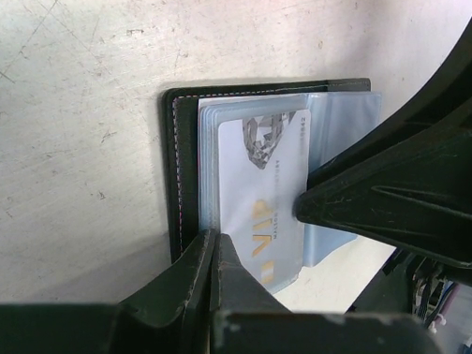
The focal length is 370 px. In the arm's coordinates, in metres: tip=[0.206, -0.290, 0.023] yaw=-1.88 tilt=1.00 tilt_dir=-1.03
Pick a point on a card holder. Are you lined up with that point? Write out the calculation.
Card holder: at (182, 100)
Going straight down, the gripper lands at: (198, 235)
Offset right in the picture: about -0.012 m
Offset up in the picture: about 0.054 m
Picture right, in the arm's axes = (cos(yaw), sin(yaw)) = (cos(-1.88), sin(-1.88)) = (-0.304, -0.953)
Picture up, in the arm's axes = (-sin(yaw), cos(yaw)) = (0.953, -0.304)
Move = offset right * picture right + offset up * picture up = -0.012 * (-0.304, -0.953) + 0.054 * (0.953, -0.304) = (0.055, -0.005) m
New position = tip + move = (0.206, -0.290) + (0.055, -0.005) = (0.261, -0.295) m
Length of the move = sqrt(0.055^2 + (-0.005)^2) = 0.055 m
Lined up (within 0.02 m)? 0.055 >= 0.02, so no
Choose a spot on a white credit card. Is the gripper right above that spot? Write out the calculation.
White credit card: at (262, 149)
Going straight down, the gripper lands at: (198, 235)
Offset right in the picture: about 0.022 m
Offset up in the picture: about 0.035 m
Picture right, in the arm's axes = (cos(yaw), sin(yaw)) = (cos(-1.88), sin(-1.88)) = (-0.304, -0.953)
Picture up, in the arm's axes = (-sin(yaw), cos(yaw)) = (0.953, -0.304)
Move = offset right * picture right + offset up * picture up = 0.022 * (-0.304, -0.953) + 0.035 * (0.953, -0.304) = (0.027, -0.032) m
New position = tip + move = (0.206, -0.290) + (0.027, -0.032) = (0.233, -0.322) m
Length of the move = sqrt(0.027^2 + (-0.032)^2) = 0.042 m
Lined up (within 0.02 m)? 0.042 >= 0.02, so no
